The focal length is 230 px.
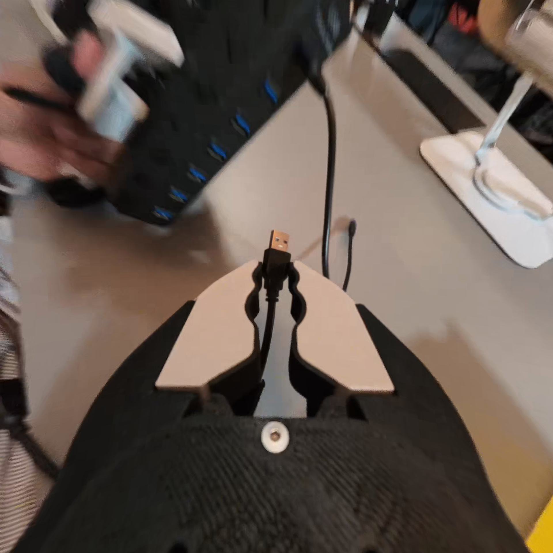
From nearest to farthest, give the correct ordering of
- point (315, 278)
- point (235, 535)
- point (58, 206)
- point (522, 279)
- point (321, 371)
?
point (235, 535) < point (321, 371) < point (315, 278) < point (58, 206) < point (522, 279)

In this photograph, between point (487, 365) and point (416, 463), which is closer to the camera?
point (416, 463)

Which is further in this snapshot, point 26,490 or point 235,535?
point 26,490

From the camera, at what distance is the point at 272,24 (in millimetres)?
101

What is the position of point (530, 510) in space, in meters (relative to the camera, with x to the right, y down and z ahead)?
(0.193, 0.178, 0.176)

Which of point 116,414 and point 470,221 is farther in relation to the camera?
point 470,221

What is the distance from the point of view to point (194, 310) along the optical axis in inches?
3.56

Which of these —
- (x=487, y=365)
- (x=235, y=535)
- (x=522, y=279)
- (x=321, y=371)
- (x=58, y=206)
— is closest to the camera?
(x=235, y=535)

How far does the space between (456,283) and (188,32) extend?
30.8 cm

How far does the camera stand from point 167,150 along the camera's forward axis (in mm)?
139

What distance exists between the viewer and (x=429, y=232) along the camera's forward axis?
0.283 meters

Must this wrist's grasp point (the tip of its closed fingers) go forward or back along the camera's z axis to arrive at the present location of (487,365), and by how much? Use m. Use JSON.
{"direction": "forward", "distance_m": 0.076}

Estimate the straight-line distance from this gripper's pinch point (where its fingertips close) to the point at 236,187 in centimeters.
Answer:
14.3

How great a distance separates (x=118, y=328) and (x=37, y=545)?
0.503 ft

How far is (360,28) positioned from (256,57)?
0.604 m

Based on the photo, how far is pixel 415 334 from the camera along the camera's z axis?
8.67 inches

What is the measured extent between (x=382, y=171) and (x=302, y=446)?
34.6 centimetres

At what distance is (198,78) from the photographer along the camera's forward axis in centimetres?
11.3

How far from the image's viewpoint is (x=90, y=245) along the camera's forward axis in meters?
0.193

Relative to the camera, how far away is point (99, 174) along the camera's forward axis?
0.574 feet

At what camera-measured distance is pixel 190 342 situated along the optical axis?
0.253 feet

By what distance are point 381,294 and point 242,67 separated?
8.19 inches

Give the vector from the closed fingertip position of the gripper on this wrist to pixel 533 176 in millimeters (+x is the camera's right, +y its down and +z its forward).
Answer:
(431, -160, 243)

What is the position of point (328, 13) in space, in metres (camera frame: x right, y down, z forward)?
(0.023, -0.115, 0.101)

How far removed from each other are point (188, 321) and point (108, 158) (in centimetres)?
16.3

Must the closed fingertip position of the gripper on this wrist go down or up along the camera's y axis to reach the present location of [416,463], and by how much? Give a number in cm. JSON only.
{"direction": "down", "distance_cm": 4.5}

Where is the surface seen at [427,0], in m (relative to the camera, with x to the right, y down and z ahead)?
(1.187, -2.175, 1.826)
